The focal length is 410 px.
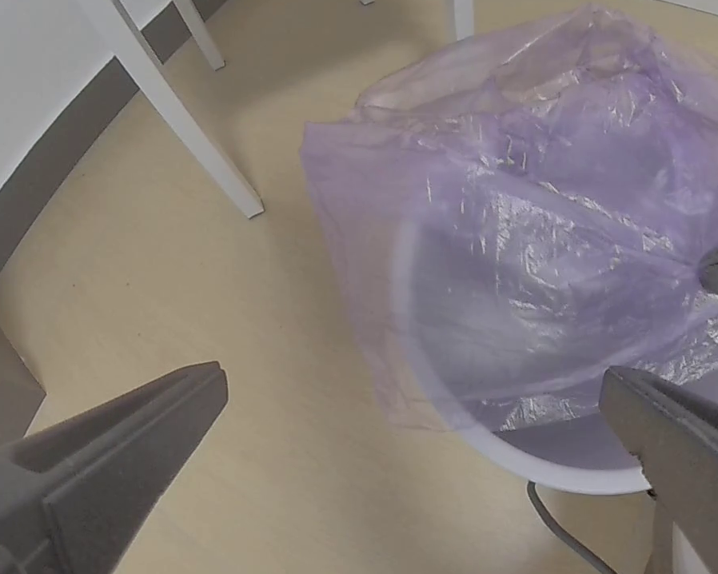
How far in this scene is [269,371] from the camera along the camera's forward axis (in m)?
0.490

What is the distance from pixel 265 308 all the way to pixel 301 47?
0.471 meters

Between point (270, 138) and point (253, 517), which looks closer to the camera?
point (253, 517)

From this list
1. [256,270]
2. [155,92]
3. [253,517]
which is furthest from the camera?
[256,270]

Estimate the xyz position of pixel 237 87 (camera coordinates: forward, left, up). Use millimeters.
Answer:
(657, 221, 336)

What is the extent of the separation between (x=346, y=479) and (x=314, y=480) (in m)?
0.034

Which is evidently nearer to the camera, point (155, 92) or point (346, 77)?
point (155, 92)

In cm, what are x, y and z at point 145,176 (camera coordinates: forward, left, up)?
(64.4, 36.1, 16.7)

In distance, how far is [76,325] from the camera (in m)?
0.577

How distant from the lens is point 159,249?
58.7 centimetres

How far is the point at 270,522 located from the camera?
0.433 m

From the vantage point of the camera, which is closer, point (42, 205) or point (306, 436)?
point (306, 436)

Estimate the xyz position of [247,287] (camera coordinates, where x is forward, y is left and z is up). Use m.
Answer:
(0.532, 0.141, -0.003)

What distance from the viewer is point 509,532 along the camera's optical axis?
37.6 centimetres

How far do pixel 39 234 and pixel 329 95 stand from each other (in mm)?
574

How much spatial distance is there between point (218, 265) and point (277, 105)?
10.76 inches

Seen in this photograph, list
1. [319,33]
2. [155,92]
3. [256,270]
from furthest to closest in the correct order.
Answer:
[319,33]
[256,270]
[155,92]

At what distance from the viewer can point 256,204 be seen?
21.45 inches

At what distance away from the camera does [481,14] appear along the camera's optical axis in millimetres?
603

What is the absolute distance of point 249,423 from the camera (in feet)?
1.563

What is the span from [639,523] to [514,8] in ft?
2.568

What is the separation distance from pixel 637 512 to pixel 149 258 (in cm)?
67.1

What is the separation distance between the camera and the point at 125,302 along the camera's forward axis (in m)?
0.570
